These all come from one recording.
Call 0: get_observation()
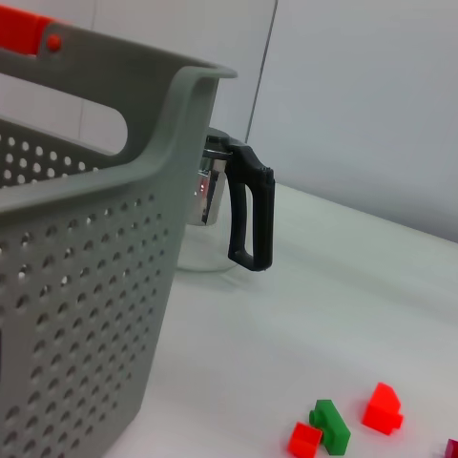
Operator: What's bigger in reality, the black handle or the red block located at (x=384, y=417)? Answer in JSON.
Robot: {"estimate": "black handle"}
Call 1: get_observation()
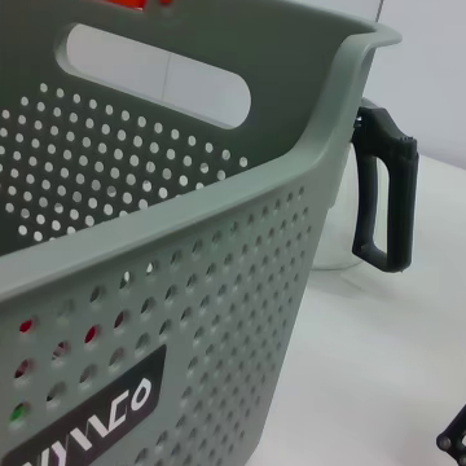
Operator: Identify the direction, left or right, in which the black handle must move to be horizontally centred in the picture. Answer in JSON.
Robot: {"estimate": "left"}
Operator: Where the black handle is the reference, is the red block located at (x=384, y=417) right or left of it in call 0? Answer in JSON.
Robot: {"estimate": "right"}
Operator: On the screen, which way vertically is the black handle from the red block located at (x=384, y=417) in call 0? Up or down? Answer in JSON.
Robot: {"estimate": "up"}
